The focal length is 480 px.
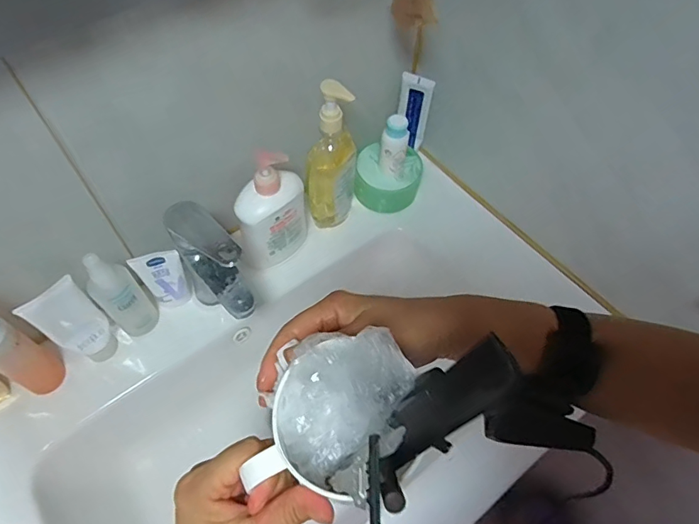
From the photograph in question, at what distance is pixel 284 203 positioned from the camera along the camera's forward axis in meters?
0.58

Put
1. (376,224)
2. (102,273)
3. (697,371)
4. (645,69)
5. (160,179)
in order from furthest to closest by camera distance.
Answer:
(376,224)
(160,179)
(102,273)
(645,69)
(697,371)

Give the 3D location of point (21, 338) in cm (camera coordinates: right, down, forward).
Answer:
(-35.0, 8.2, 49.5)

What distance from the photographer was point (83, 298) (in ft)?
1.65

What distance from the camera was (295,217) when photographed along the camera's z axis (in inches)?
24.23

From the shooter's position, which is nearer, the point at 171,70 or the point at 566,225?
the point at 171,70

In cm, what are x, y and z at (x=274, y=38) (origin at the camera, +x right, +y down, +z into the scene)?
(-8.5, -25.2, 53.2)

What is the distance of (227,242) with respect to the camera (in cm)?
48.4

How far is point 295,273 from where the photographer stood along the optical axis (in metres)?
0.67

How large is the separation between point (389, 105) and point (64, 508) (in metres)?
0.62

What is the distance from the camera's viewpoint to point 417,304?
1.073 ft

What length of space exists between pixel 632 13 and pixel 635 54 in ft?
0.12

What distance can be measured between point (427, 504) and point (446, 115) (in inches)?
19.66

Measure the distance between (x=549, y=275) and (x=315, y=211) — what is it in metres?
0.34

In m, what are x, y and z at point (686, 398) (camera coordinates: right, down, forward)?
(0.207, 0.084, 0.298)

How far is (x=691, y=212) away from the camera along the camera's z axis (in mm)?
481

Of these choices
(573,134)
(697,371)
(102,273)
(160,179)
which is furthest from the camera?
(160,179)

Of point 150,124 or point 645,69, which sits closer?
point 645,69

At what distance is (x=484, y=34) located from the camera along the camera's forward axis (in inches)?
22.44

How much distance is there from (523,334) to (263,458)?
0.18m

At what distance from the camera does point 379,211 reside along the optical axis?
27.68 inches

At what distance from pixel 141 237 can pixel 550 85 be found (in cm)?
53.1

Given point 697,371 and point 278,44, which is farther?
point 278,44
